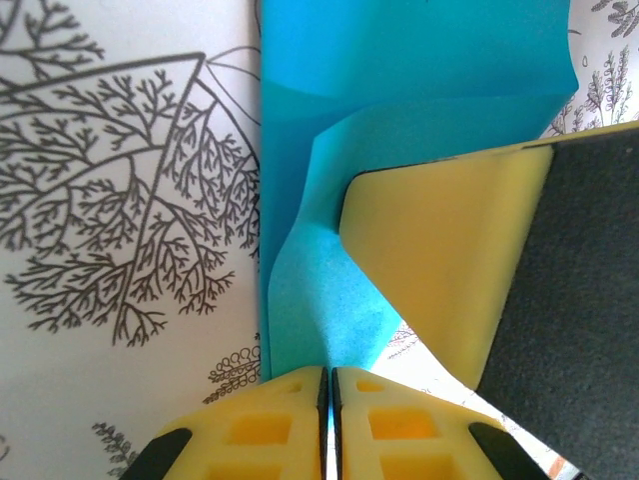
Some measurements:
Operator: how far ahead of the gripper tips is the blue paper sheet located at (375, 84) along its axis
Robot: Approx. 1.4 cm.
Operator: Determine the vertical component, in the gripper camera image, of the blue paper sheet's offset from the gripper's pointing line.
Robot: It's 6.6 cm up.
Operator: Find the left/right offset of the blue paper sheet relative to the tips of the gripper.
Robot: For the blue paper sheet: 0.9 cm right.
